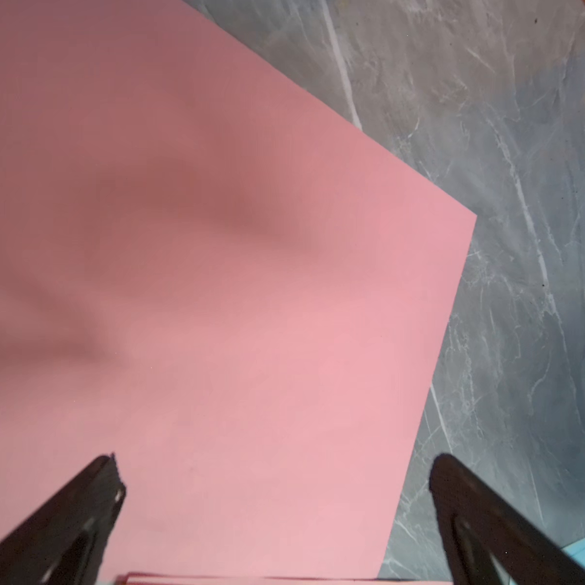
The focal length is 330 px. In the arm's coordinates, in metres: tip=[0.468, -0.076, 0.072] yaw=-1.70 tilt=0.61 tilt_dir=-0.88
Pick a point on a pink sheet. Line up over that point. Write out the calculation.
Pink sheet: pixel (132, 261)
Spot straight below the gripper: (224, 405)
Offset right in the picture ≈ -0.036 m
Offset up in the picture ≈ 0.059 m
Picture right, in the arm's axes = (cos(yaw), sin(yaw)) = (cos(-1.70), sin(-1.70)) = (-0.129, -0.992)
Picture up, in the arm's axes = (-sin(yaw), cos(yaw)) = (0.992, -0.129)
Move = offset right × picture right + offset up × picture up = -0.036 × (-0.129, -0.992) + 0.059 × (0.992, -0.129) = (0.063, 0.028) m
Target = tip + move = (0.468, -0.076) + (0.063, 0.028) = (0.531, -0.048) m
Length of the move = √(0.063² + 0.028²) = 0.069 m
Lined up to begin with (within 0.02 m)? 0.069 ≥ 0.02, so no
